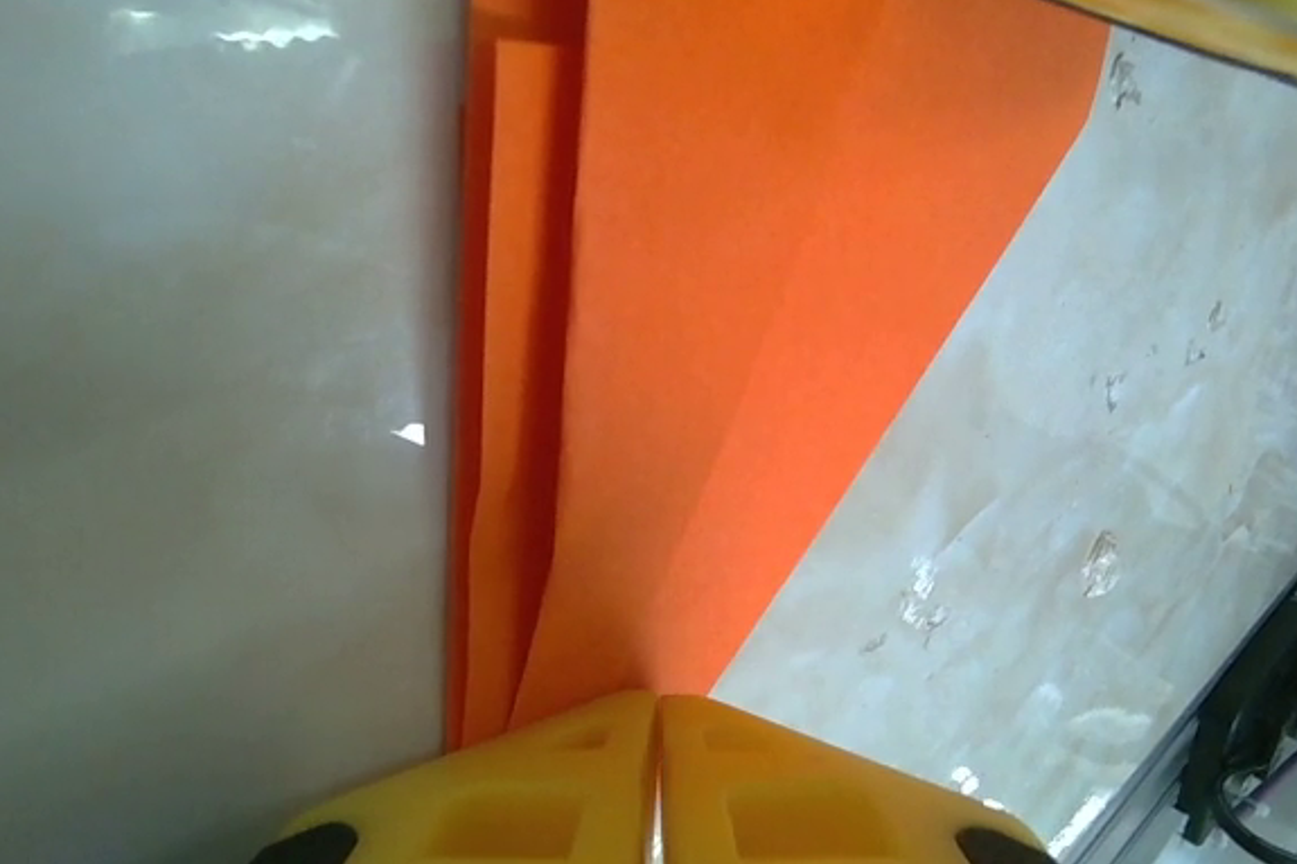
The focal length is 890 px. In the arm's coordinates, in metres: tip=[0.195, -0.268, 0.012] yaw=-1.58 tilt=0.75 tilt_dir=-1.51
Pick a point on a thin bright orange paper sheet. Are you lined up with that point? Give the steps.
Thin bright orange paper sheet: at (731, 314)
Where the gripper would land if lowered straight down: (647, 728)
Offset right in the picture ≈ 0.012 m
Offset up in the picture ≈ 0.043 m
Picture right, in the arm's axes = (cos(yaw), sin(yaw)) = (cos(-1.58), sin(-1.58)) = (-0.009, -1.000)
Picture up, in the arm's axes = (-sin(yaw), cos(yaw)) = (1.000, -0.009)
Move = offset right * picture right + offset up * picture up = 0.012 * (-0.009, -1.000) + 0.043 * (1.000, -0.009) = (0.043, -0.012) m
Target = tip + move = (0.195, -0.268) + (0.043, -0.012) = (0.238, -0.280) m
Length of the move = sqrt(0.043^2 + (-0.012)^2) = 0.045 m
Lined up (within 0.02 m)? 0.045 >= 0.02, so no
